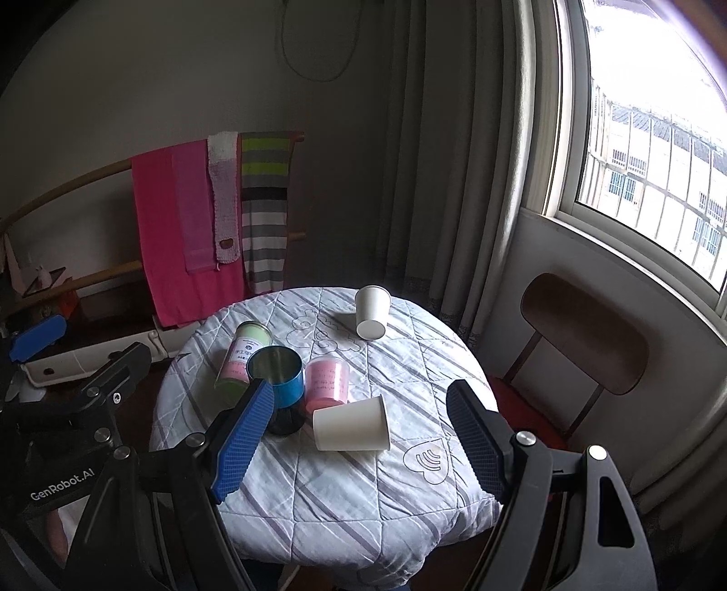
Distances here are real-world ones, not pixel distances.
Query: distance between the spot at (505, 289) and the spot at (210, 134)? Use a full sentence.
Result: The vector from the spot at (505, 289) to the spot at (210, 134) has a length of 1548 millimeters.
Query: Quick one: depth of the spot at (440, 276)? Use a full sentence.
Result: The distance from the camera to the spot at (440, 276) is 1115 millimeters.
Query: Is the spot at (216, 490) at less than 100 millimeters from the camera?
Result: Yes
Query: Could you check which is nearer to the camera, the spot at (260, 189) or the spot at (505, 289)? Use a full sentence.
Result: In this photo, of the spot at (260, 189) and the spot at (505, 289), the one closer to the camera is the spot at (505, 289).
